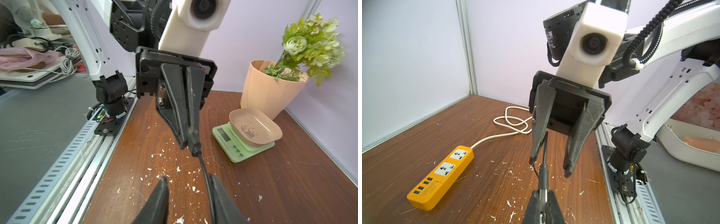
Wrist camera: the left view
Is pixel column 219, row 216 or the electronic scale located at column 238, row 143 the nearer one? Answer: pixel column 219, row 216
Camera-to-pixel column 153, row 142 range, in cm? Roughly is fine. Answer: 41 cm
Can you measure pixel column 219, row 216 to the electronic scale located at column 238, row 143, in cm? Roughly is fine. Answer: 38 cm
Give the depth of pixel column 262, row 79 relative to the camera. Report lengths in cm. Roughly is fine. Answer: 43 cm
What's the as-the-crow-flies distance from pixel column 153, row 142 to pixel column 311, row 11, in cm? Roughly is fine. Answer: 80 cm
